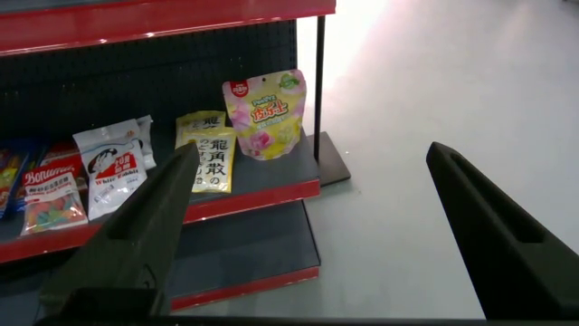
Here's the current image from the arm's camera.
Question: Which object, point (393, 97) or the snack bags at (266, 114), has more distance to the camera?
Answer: point (393, 97)

